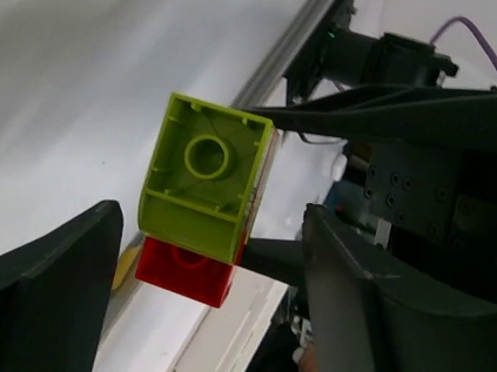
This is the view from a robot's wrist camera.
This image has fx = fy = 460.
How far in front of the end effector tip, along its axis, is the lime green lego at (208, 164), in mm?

8 mm

